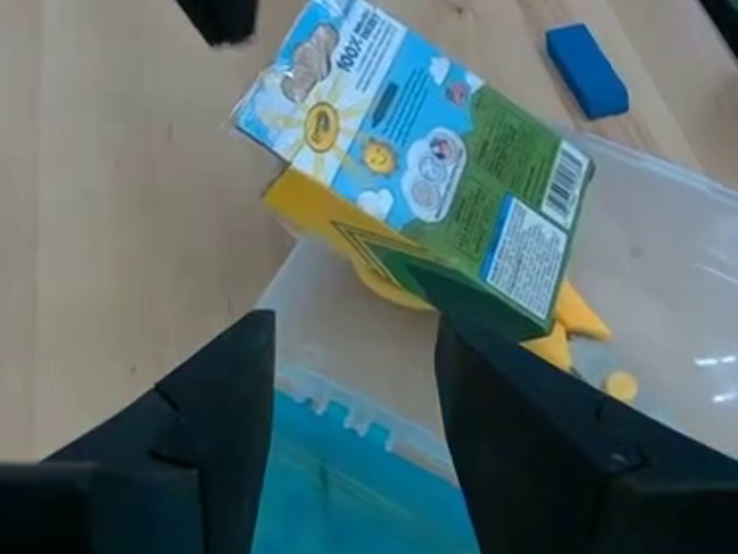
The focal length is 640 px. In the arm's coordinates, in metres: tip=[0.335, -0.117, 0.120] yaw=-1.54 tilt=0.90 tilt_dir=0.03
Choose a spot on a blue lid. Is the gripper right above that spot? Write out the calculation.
Blue lid: pixel (334, 453)
Going straight down, the gripper lands at: (331, 481)
Offset right in the image ≈ 0.000 m
Offset up in the image ≈ 0.006 m
Image right, in the arm's axes = (cos(yaw), sin(yaw)) = (cos(-1.54), sin(-1.54)) = (0.031, -1.000)
Image up, in the arm's axes = (-sin(yaw), cos(yaw)) = (1.000, 0.031)
Move = offset right × image right + offset up × image up = 0.000 × (0.031, -1.000) + 0.006 × (1.000, 0.031) = (0.006, 0.000) m
Target = tip + move = (0.335, -0.117) + (0.006, 0.000) = (0.341, -0.117) m
Length of the move = √(0.006² + 0.000²) = 0.006 m
Lined up (within 0.02 m)? 0.006 < 0.02, so yes
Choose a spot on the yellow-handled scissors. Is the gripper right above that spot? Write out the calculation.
Yellow-handled scissors: pixel (576, 324)
Going straight down, the gripper lands at: (331, 481)
Offset right in the image ≈ 0.089 m
Offset up in the image ≈ 0.050 m
Image right, in the arm's axes = (cos(yaw), sin(yaw)) = (cos(-1.54), sin(-1.54)) = (0.031, -1.000)
Image up, in the arm's axes = (-sin(yaw), cos(yaw)) = (1.000, 0.031)
Move = offset right × image right + offset up × image up = 0.089 × (0.031, -1.000) + 0.050 × (1.000, 0.031) = (0.053, -0.087) m
Target = tip + move = (0.335, -0.117) + (0.053, -0.087) = (0.388, -0.204) m
Length of the move = √(0.053² + (-0.087)²) = 0.102 m
Lined up (within 0.02 m)? 0.102 ≥ 0.02, so no
